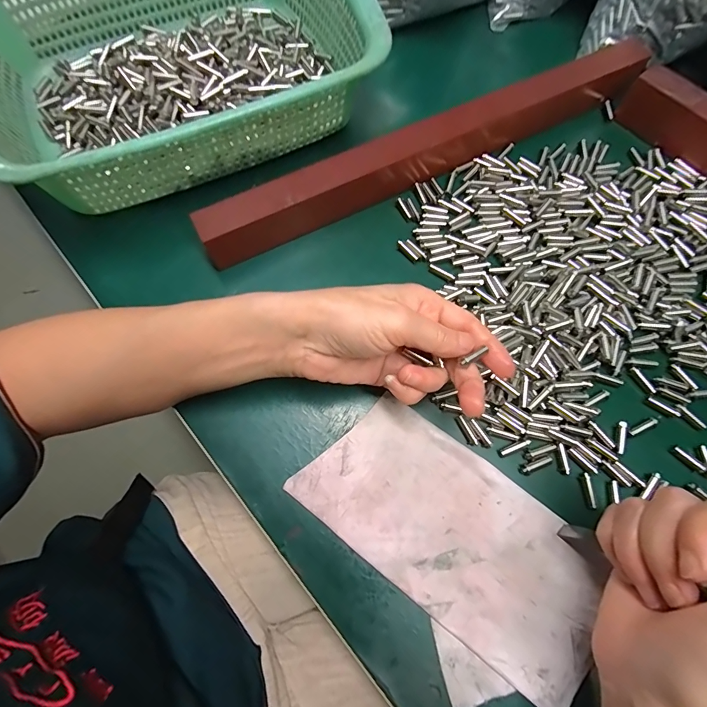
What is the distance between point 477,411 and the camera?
0.206 metres

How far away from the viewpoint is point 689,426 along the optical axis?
258 millimetres

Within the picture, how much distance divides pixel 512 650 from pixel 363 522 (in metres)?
0.104

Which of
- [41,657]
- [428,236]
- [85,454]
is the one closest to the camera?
[41,657]

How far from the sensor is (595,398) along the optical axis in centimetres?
26.2

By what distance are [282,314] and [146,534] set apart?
0.297 metres

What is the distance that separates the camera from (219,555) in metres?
0.369

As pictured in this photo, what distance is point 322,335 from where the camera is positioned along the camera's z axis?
0.209 meters

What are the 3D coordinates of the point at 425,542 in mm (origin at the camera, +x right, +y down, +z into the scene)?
(43, 113, 234)

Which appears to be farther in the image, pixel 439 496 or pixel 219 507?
pixel 219 507

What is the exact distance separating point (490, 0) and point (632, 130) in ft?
0.647

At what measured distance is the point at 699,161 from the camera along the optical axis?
329 mm

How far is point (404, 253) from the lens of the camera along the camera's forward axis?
0.303 metres

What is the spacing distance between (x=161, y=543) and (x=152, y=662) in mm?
134

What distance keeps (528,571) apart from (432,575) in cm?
5.6

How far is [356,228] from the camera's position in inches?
12.32

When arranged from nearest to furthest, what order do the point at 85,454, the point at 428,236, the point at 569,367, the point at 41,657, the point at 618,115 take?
1. the point at 41,657
2. the point at 569,367
3. the point at 428,236
4. the point at 618,115
5. the point at 85,454

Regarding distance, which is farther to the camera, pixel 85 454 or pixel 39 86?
pixel 85 454

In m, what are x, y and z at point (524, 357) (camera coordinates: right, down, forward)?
(0.114, 0.003, 0.261)

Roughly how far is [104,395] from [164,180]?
166 millimetres

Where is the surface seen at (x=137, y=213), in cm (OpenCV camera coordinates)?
(-17.2, -11.1, 31.0)

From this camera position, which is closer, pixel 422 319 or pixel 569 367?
pixel 422 319

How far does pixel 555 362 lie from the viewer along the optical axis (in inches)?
10.55
